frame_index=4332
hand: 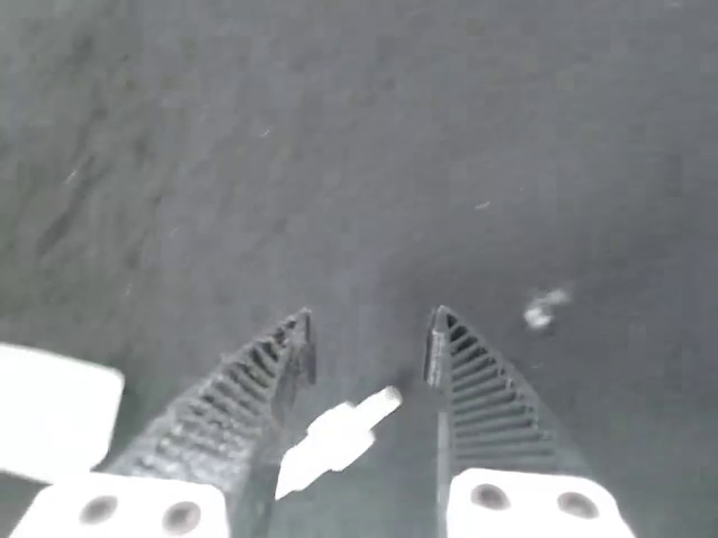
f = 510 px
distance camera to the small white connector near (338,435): 15.4 cm
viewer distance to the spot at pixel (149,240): 16.2 cm
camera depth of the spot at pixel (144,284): 16.2 cm
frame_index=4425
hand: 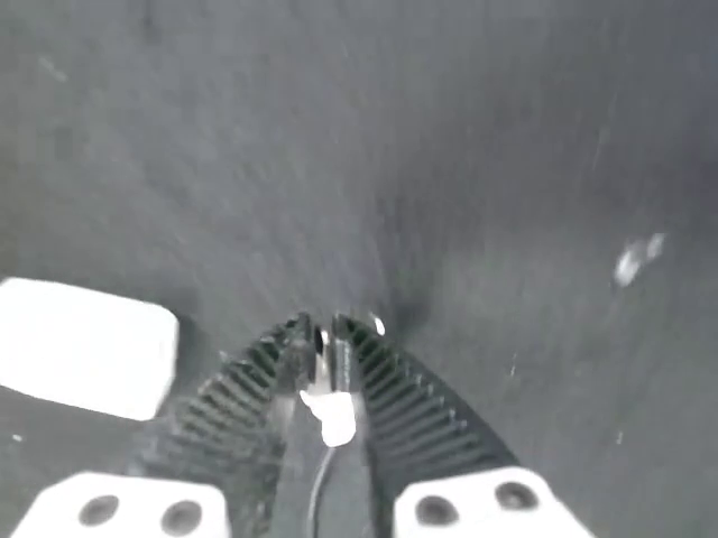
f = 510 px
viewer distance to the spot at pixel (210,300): 15.2 cm
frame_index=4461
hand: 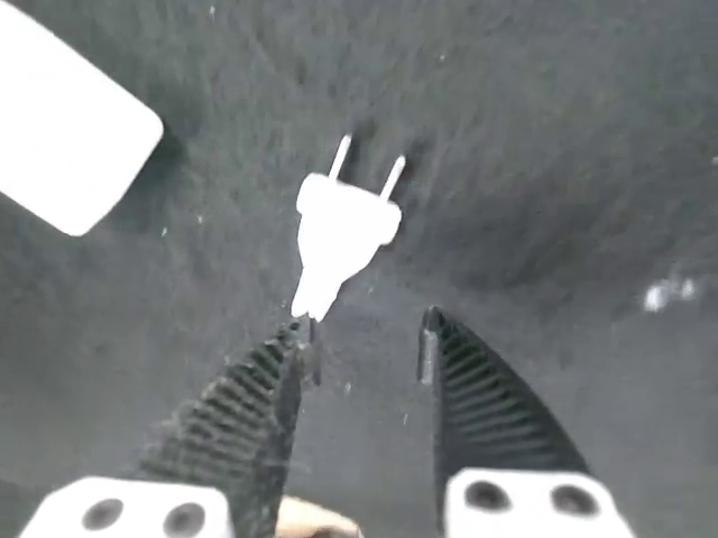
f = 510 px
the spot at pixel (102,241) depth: 14.0 cm
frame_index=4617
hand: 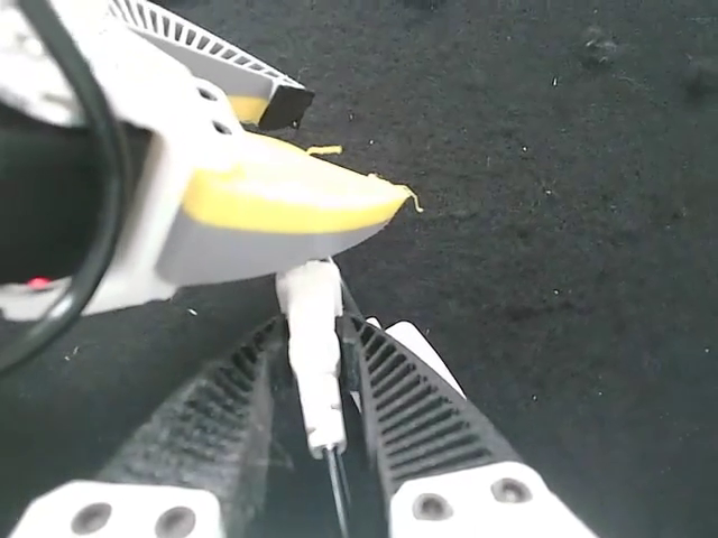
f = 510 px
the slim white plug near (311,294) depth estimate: 12.1 cm
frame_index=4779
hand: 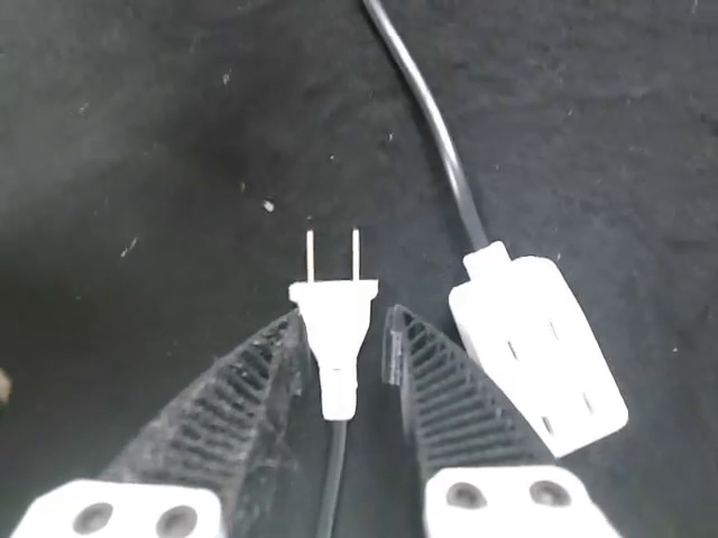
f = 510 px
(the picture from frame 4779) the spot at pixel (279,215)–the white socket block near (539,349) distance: 8.0 cm
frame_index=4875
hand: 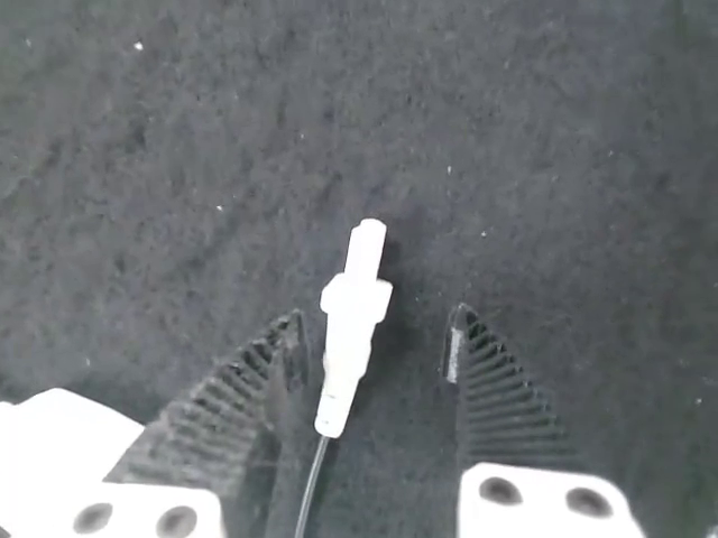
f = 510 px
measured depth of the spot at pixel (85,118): 13.2 cm
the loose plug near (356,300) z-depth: 11.7 cm
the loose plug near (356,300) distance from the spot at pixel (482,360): 3.1 cm
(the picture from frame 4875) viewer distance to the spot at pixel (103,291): 13.5 cm
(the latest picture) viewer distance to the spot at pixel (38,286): 13.5 cm
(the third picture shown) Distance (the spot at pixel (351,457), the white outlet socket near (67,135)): 13.5 cm
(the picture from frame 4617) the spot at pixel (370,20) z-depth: 24.9 cm
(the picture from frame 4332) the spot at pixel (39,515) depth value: 7.1 cm
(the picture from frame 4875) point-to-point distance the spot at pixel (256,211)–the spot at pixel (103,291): 4.6 cm
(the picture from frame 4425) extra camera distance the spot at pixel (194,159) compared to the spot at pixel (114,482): 5.5 cm
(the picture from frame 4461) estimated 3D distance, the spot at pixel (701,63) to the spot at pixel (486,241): 5.7 cm
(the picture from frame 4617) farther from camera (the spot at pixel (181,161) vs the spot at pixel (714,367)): The spot at pixel (714,367)
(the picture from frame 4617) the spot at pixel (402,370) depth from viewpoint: 10.5 cm
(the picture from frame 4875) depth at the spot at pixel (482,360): 10.6 cm
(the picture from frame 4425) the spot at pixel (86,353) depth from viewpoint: 15.6 cm
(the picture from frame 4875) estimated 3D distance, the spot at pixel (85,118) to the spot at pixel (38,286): 4.6 cm
